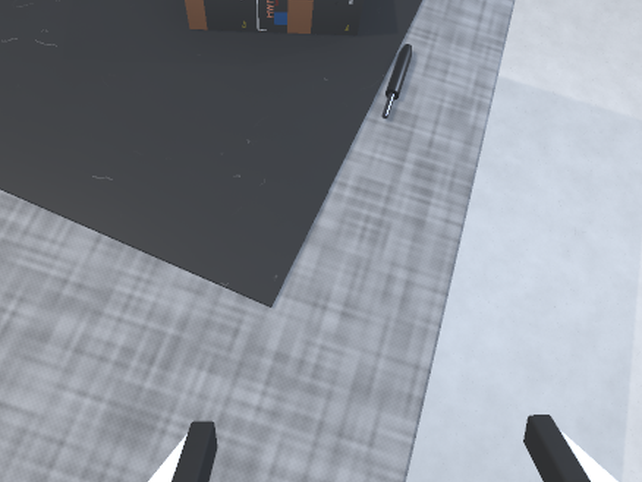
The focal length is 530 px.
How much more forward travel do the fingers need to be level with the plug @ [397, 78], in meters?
The plug @ [397, 78] lies ahead of the gripper tips, along the gripper axis, by 0.252 m.
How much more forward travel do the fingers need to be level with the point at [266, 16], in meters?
The point at [266, 16] lies ahead of the gripper tips, along the gripper axis, by 0.267 m.
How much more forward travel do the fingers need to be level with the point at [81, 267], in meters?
The point at [81, 267] lies ahead of the gripper tips, along the gripper axis, by 0.156 m.
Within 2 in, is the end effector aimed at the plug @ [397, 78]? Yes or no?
no
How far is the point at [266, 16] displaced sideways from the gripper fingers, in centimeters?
To line the gripper up with the point at [266, 16], it needs to move 4.4 cm left.
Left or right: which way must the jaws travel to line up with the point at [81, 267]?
Relative to the end effector, the point at [81, 267] falls on the left.
